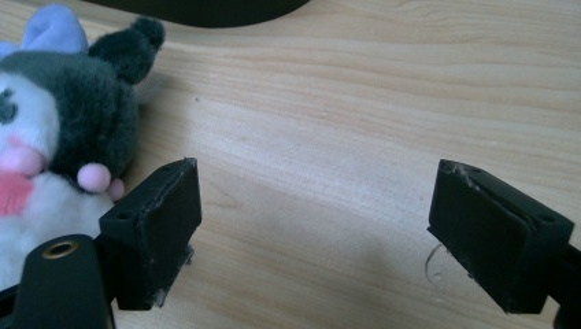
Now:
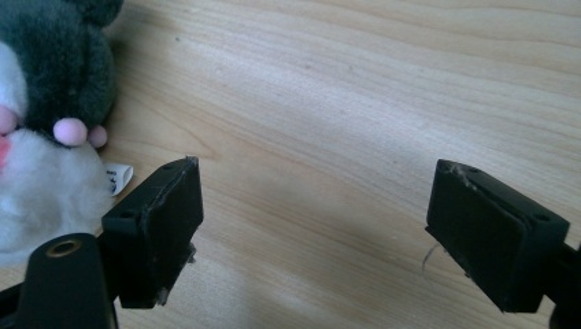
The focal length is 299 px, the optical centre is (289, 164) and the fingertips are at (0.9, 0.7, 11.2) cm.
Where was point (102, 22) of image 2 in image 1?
[133, 79]
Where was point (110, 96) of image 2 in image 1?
[133, 147]
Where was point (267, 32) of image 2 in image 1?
[281, 90]
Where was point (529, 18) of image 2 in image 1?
[509, 69]
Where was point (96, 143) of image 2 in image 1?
[114, 195]
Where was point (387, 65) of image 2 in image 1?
[395, 111]
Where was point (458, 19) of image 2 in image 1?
[449, 73]
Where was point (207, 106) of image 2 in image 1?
[226, 156]
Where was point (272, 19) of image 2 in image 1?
[284, 80]
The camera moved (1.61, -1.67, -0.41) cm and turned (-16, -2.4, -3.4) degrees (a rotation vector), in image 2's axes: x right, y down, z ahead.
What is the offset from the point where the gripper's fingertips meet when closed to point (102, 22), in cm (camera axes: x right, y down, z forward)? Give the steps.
Match in image 1: (133, 79)
Lens distortion: small
Corrected for the turn = (133, 79) rotated by (16, 2.4, 3.4) degrees = (137, -29)
Disparity in y = -29 − 22 = -51 px
Pixels from centre = -29 − 164 = -193 px
Depth = (focal length × move down − pixels from centre × move ahead) ÷ disparity = (299 × (-1.67) − (-193) × (-0.41)) ÷ (-51) = (-499.33 − 79.13) ÷ (-51) = -578.46 ÷ (-51) = 11.3 cm
Right of the camera = (x − centre x) × depth ÷ focal length = (102 − 289) × 11.3 ÷ 299 = -7.1 cm
Down from the camera = (y − centre y) × depth ÷ focal length = (22 − 164) × 11.3 ÷ 299 = -5.4 cm
From the fingertips = (right, down, depth) − fingertips = (-7.1, -5.4, 11.3) − (0.9, 0.7, 11.2) = (-8.0, -6.1, 0.1) cm
Would the fingertips close on that exact spot? no
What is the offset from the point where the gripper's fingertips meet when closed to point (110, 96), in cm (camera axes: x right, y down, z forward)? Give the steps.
Match in image 1: (133, 147)
Lens distortion: small
Corrected for the turn = (133, 147) rotated by (16, 2.4, 3.4) degrees = (144, 51)
Disparity in y = 51 − 96 = -45 px
Pixels from centre = 51 − 164 = -113 px
Depth = (focal length × move down − pixels from centre × move ahead) ÷ disparity = (299 × (-1.67) − (-113) × (-0.41)) ÷ (-45) = (-499.33 − 46.33) ÷ (-45) = -545.66 ÷ (-45) = 12.1 cm
Right of the camera = (x − centre x) × depth ÷ focal length = (110 − 289) × 12.1 ÷ 299 = -7.2 cm
Down from the camera = (y − centre y) × depth ÷ focal length = (96 − 164) × 12.1 ÷ 299 = -2.8 cm
From the fingertips = (right, down, depth) − fingertips = (-7.2, -2.8, 12.1) − (0.9, 0.7, 11.2) = (-8.1, -3.5, 0.9) cm
Would the fingertips close on that exact spot? no
